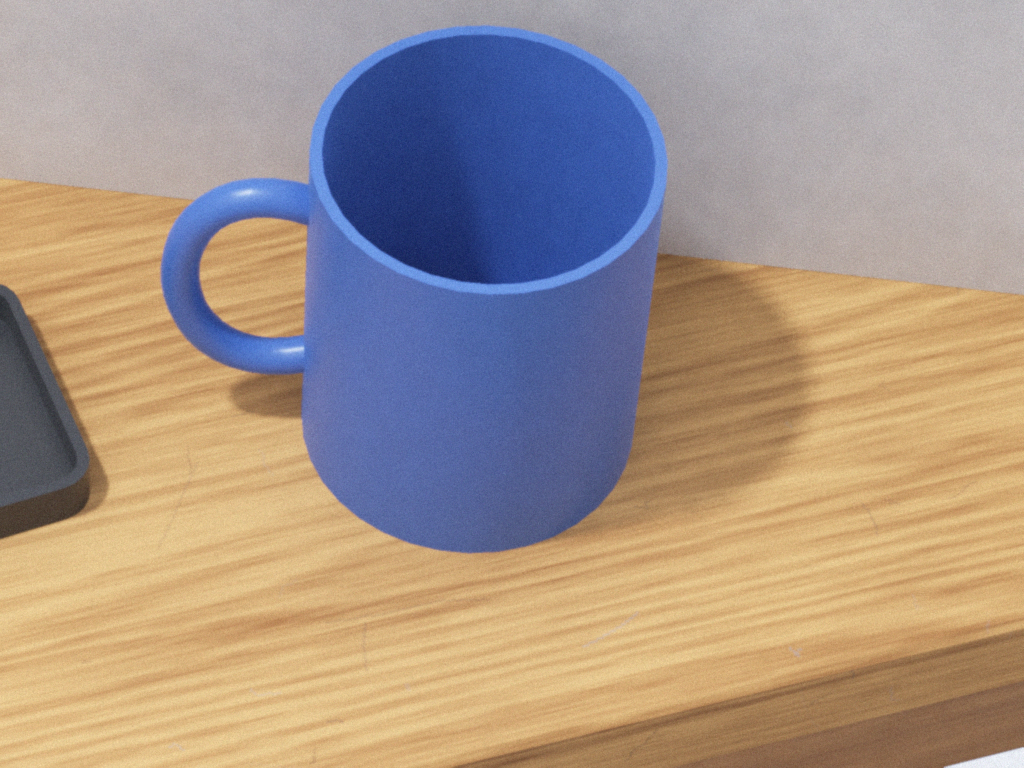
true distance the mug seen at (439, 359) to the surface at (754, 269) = 0.15 m
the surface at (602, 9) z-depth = 1.08 m
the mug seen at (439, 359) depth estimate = 1.03 m
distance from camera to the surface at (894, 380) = 1.13 m
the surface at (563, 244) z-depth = 1.11 m
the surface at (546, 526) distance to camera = 1.09 m
